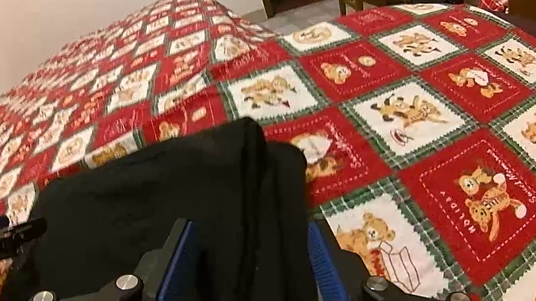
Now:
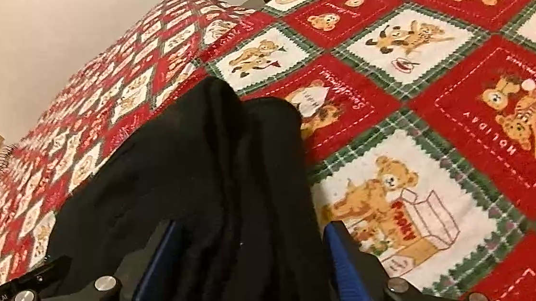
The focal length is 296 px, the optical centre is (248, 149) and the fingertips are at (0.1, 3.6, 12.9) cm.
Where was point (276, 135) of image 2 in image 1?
[289, 178]
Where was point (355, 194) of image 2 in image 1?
[342, 238]
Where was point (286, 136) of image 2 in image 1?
[296, 182]
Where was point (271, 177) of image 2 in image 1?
[281, 215]
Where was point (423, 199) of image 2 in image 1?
[396, 252]
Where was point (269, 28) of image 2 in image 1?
[284, 64]
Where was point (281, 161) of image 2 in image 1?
[290, 203]
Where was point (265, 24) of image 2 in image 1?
[280, 59]
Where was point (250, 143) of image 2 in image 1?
[267, 181]
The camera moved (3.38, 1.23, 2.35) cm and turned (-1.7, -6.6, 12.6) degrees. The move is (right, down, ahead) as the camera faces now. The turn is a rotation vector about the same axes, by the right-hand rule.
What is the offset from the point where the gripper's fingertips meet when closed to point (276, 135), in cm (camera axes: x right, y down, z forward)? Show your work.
Same point in image 1: (289, 178)
Lens distortion: small
With the camera's turn undone = (289, 178) rotated by (1.7, 6.6, -12.6) degrees = (329, 156)
Shift in x = 329 − 276 = 53 px
Pixels from centre = 329 − 248 = 81 px
Depth = (focal length × move right − pixels from centre × move ahead) / shift = (296 × 3.38 − 81 × 2.35) / 53 = (1000.48 − 190.35) / 53 = 810.13 / 53 = 15.3 cm
Right of the camera = (x − centre x) × depth / focal length = (276 − 248) × 15.3 / 296 = 1.4 cm
Down from the camera = (y − centre y) × depth / focal length = (135 − 149) × 15.3 / 296 = -0.7 cm
From the fingertips = (right, down, depth) − fingertips = (1.4, -0.7, 15.3) − (0.1, 3.6, 12.9) = (1.3, -4.3, 2.4) cm
Would the fingertips close on that exact spot? no
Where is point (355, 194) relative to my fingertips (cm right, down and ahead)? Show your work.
Same point in image 1: (342, 238)
Lens distortion: too large to triangulate
Depth by eye ≈ 13.7 cm
Right of the camera ≈ 5.2 cm
Down from the camera ≈ 2.2 cm
From the fingertips = (right, down, depth) − fingertips = (5.2, 2.2, 13.7) − (0.1, 3.6, 12.9) = (5.1, -1.4, 0.8) cm
Would the fingertips close on that exact spot? no
